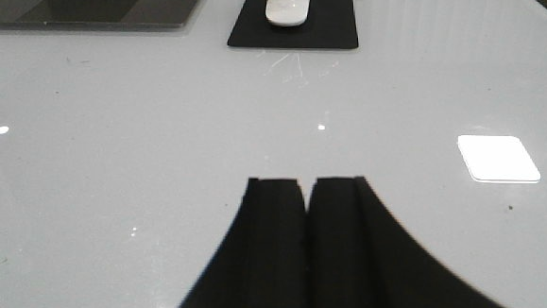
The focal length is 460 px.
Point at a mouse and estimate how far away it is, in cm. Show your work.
Pixel: (286, 10)
Edge pixels: (265, 8), (307, 8)
Apparent span = 307 - 265 = 42 px
Actual span ~ 5.6 cm
Depth = focal length * actual span / apparent span = 460 * 5.6 / 42 = 61.3 cm
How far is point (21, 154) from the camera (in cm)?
39.2
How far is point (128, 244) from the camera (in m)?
0.312
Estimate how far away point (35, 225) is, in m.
0.326
